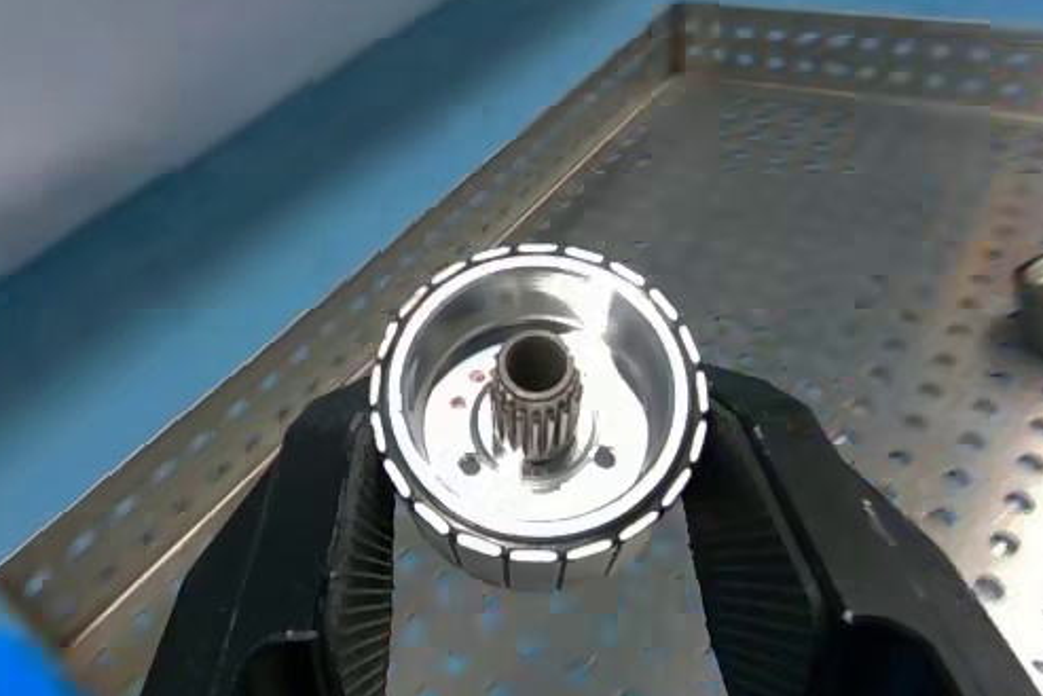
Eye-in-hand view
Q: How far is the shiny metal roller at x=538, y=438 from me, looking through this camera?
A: approx. 8.5 centimeters
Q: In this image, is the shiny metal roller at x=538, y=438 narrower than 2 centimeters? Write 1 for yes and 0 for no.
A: 0
